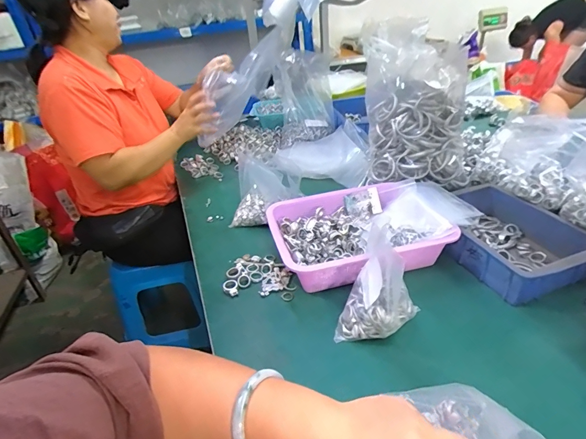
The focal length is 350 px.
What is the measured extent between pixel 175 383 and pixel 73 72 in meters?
0.80

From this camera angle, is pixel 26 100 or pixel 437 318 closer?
pixel 437 318

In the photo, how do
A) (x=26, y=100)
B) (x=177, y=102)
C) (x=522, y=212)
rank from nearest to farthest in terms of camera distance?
(x=522, y=212), (x=177, y=102), (x=26, y=100)

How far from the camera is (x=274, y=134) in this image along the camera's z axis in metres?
1.22

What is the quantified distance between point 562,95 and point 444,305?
0.98 meters

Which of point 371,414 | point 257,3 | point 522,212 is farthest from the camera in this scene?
point 257,3

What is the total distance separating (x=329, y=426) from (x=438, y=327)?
0.33 metres

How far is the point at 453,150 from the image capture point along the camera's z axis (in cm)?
75.0

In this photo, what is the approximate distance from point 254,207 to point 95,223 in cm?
44.0

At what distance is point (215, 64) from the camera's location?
0.91 metres

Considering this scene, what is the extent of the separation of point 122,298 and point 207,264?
0.58 metres

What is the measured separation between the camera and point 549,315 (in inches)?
20.48

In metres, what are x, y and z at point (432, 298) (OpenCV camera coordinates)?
(0.223, 0.127, 0.557)

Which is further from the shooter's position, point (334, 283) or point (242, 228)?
point (242, 228)

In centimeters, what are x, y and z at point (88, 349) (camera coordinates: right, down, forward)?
(-17.2, 10.9, 29.0)

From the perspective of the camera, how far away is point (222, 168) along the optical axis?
103.5cm

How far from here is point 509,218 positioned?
68.9 cm

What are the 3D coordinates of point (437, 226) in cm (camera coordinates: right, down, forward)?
(24.9, 1.2, 60.2)

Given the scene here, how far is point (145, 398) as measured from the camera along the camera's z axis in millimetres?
273

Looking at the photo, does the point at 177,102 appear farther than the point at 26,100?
No

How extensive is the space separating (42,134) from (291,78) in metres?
1.73

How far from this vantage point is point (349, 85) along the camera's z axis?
1.53m

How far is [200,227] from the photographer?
30.94 inches
